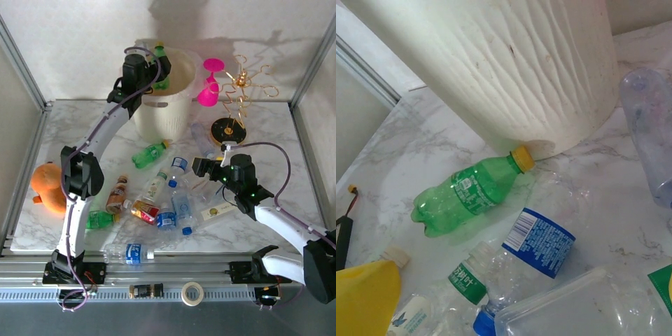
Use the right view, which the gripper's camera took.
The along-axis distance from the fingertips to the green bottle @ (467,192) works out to 0.20 m.
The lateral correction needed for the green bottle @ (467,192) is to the left.
